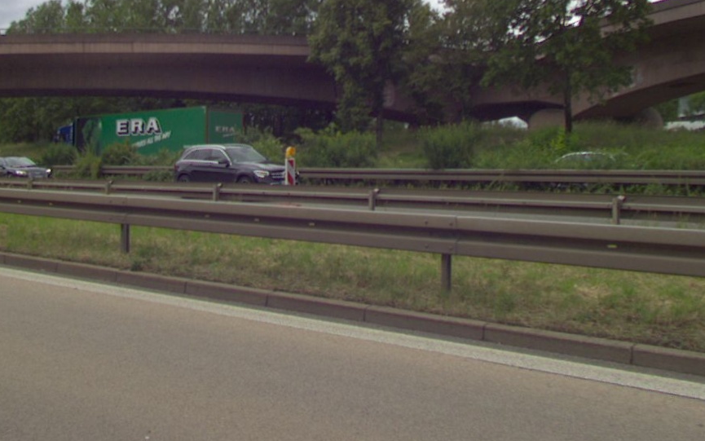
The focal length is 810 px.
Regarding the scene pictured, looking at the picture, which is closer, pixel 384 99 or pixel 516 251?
pixel 516 251

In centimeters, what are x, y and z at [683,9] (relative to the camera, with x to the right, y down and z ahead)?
(1635, -1033, 4223)

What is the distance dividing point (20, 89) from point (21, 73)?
39.4 inches

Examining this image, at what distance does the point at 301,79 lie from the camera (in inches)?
2315

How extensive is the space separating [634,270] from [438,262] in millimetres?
2695

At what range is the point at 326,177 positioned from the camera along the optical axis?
87.0 ft

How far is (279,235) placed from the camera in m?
7.65

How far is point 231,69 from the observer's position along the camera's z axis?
5584cm

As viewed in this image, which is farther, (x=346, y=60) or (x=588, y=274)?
(x=346, y=60)

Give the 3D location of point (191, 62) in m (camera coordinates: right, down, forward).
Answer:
(-10.67, -10.13, 52.42)

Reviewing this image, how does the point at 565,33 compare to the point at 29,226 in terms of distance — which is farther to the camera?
the point at 565,33

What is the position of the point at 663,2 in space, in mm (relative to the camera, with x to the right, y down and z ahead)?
(15887, -11028, 43452)

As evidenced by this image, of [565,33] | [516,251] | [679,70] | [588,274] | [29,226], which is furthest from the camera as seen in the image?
[679,70]

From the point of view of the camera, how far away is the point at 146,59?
50.5 metres

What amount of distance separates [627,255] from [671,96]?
50.1 metres

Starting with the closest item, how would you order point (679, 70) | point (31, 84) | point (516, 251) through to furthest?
point (516, 251) < point (679, 70) < point (31, 84)

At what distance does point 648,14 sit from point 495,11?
7306 mm

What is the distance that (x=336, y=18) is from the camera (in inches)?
1950

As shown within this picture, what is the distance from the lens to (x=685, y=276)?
5992 mm

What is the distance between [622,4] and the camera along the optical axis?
1578 inches

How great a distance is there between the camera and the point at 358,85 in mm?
49901

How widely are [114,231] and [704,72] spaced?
40.9 m

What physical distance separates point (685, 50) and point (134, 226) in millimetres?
43463
